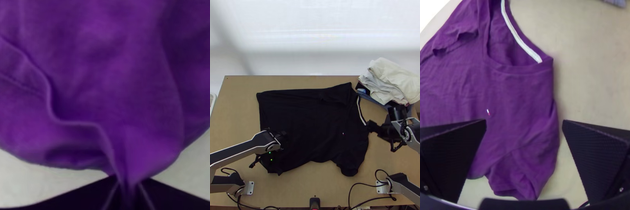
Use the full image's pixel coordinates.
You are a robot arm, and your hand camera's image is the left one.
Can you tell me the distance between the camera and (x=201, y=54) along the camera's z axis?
96 mm

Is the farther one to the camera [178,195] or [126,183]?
[126,183]

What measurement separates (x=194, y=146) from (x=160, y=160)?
0.114ft

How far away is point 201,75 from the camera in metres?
0.099

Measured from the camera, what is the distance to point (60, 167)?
121mm

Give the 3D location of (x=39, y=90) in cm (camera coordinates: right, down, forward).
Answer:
(-3.0, -0.7, 10.0)

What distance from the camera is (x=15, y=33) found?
88 millimetres

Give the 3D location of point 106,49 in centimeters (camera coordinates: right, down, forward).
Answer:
(0.1, -2.4, 9.2)

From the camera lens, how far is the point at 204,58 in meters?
0.097

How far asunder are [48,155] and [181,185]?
0.290 feet

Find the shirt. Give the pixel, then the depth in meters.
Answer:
[110, 40], 0.091 meters

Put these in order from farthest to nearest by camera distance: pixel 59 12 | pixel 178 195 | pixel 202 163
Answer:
pixel 202 163 > pixel 59 12 > pixel 178 195

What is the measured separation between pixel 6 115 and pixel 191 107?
0.304 ft

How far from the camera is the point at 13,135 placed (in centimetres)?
10.7

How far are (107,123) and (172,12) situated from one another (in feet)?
0.192

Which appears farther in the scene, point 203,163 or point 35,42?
point 203,163

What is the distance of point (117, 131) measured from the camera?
0.338ft

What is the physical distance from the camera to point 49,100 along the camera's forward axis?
0.327 ft
